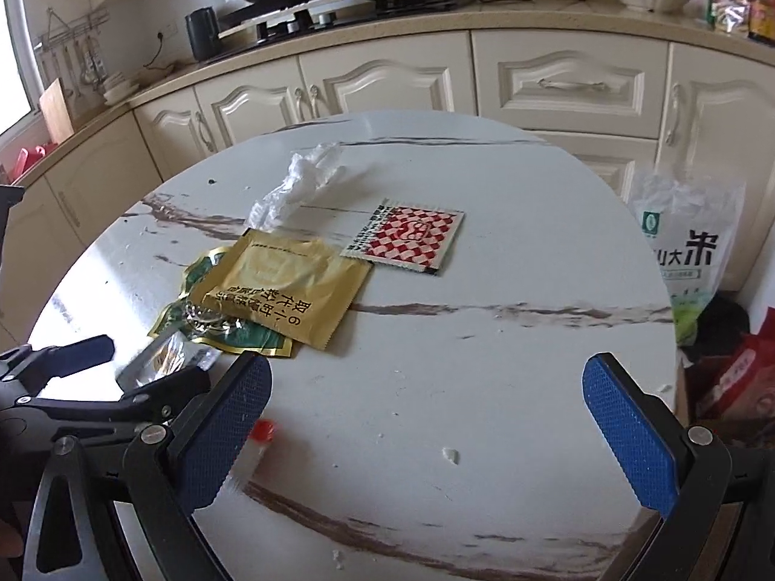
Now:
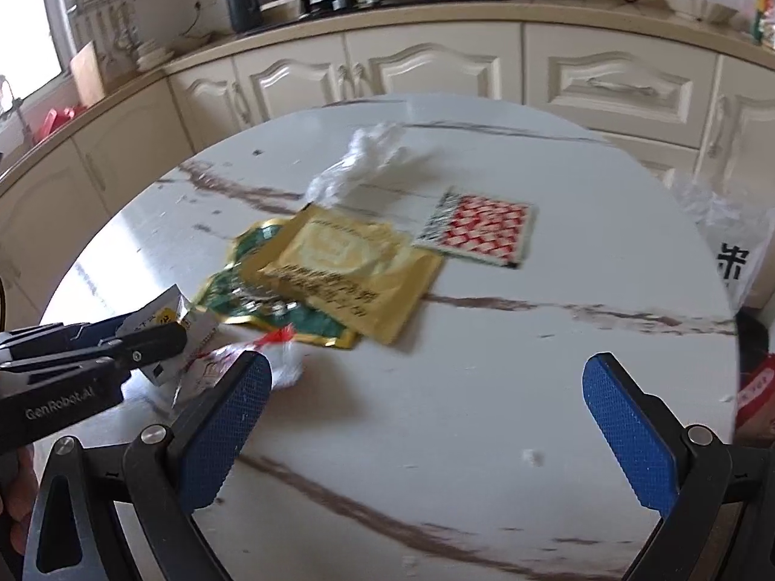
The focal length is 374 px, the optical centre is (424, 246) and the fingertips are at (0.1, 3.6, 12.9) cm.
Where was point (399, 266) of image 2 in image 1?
[329, 277]
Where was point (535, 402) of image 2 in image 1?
[455, 401]
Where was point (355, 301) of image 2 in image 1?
[291, 312]
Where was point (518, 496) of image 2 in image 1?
[437, 492]
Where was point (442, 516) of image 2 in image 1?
[365, 511]
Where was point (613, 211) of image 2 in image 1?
[543, 210]
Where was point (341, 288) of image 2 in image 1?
[278, 302]
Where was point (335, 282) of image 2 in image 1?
[273, 296]
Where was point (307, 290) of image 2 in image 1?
[249, 306]
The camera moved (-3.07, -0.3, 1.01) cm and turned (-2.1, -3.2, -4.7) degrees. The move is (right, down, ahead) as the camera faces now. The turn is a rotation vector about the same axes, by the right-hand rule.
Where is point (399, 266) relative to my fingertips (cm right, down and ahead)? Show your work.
Match in image 1: (329, 277)
Lens distortion: small
Corrected for the turn = (329, 277) rotated by (2.1, 3.2, 4.7) degrees = (349, 256)
Disparity in x = 349 - 399 = -50 px
Pixels from centre = 349 - 424 = -75 px
Depth = (focal length · move right - pixels from centre · move ahead) / disparity = (374 · (-3.07) - (-75) · 1.01) / (-50) = (-1148.18 - (-75.75)) / (-50) = -1072.43 / (-50) = 21.4 cm
Right of the camera = (x - centre x) · depth / focal length = (399 - 424) · 21.4 / 374 = -1.4 cm
Down from the camera = (y - centre y) · depth / focal length = (266 - 246) · 21.4 / 374 = 1.1 cm
Offset = (right, down, depth) - fingertips = (-1.4, 1.1, 21.4) - (0.1, 3.6, 12.9) = (-1.5, -2.5, 8.5) cm
Would closing now pinch that exact spot? no
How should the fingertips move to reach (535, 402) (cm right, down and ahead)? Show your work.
Match in image 1: (455, 401)
Lens distortion: too large to triangulate
Estimated depth ≈ 14.3 cm
Right of the camera ≈ 4.7 cm
Down from the camera ≈ 6.6 cm
Offset = (right, down, depth) - fingertips = (4.7, 6.6, 14.3) - (0.1, 3.6, 12.9) = (4.6, 3.0, 1.4) cm
Would closing now pinch that exact spot? no
